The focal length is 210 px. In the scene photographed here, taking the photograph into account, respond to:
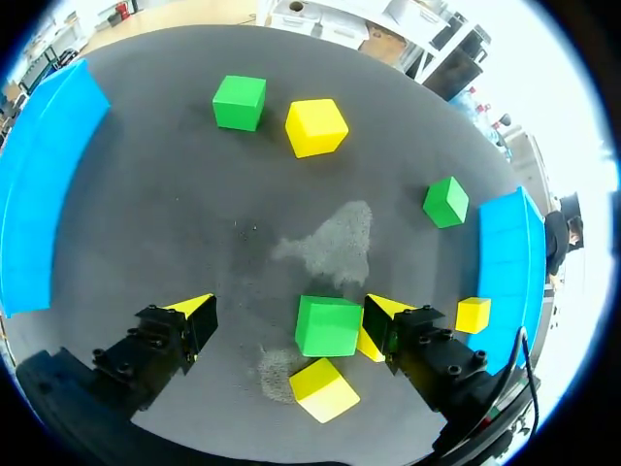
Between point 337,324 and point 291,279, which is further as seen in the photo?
point 291,279

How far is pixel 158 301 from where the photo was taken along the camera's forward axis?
0.101 meters

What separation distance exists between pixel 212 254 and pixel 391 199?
5.19 inches

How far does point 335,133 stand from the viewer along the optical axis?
4.60 inches

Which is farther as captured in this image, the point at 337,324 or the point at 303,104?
the point at 303,104

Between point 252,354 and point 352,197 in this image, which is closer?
point 252,354

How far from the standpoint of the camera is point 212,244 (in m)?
0.116

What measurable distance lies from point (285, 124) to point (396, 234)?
0.115m

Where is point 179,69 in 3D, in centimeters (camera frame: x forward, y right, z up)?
(13.2, -11.7, 15.6)

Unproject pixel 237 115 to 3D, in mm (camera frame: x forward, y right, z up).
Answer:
(118, -40, 74)

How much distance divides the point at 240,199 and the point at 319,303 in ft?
0.253

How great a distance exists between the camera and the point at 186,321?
0.227 ft

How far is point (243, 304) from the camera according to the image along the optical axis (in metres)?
0.113

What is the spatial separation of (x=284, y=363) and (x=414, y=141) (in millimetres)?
218

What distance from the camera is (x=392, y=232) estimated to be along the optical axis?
0.461 feet

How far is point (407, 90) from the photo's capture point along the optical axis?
0.600 ft

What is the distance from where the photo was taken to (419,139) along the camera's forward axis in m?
0.168

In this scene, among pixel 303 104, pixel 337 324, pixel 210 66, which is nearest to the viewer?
pixel 337 324

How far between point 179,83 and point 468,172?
32.7 cm

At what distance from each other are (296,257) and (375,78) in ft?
0.699

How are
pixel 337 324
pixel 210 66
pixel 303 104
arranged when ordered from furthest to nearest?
pixel 210 66 → pixel 303 104 → pixel 337 324

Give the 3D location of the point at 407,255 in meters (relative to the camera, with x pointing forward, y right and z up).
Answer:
(0.140, 0.083, -0.023)

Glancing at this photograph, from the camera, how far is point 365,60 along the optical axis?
0.180 meters
